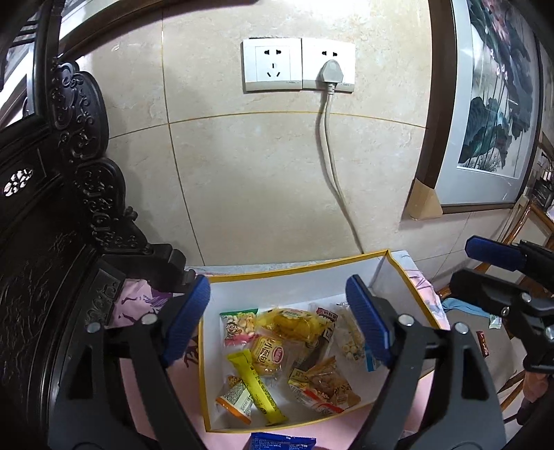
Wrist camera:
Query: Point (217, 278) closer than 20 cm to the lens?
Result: no
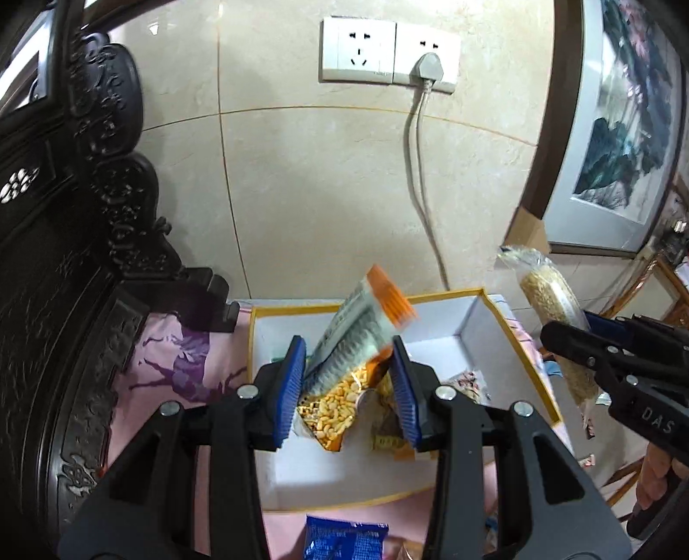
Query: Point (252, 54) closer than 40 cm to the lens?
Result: yes
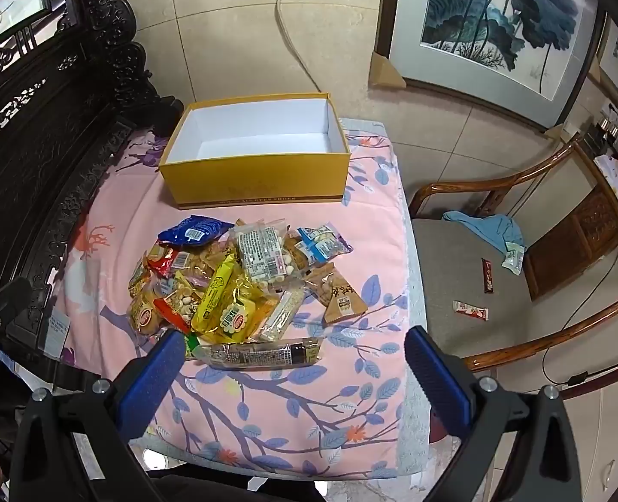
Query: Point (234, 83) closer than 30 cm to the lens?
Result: no
